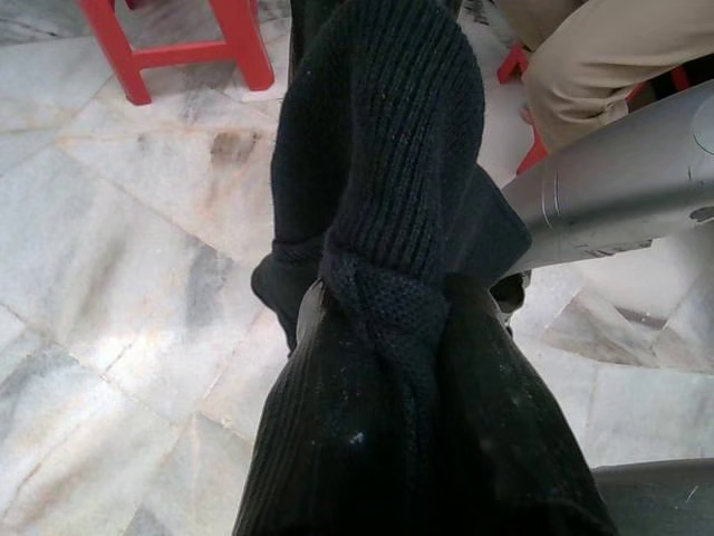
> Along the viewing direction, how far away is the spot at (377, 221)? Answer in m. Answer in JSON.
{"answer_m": 0.066}
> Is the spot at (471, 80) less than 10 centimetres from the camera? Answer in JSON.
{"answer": true}
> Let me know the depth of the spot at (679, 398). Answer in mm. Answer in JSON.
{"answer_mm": 837}
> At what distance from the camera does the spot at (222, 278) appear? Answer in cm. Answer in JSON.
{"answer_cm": 89.9}
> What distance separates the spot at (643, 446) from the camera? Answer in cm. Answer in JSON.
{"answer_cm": 80.8}
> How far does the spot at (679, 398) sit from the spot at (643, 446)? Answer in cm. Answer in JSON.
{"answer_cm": 12.0}
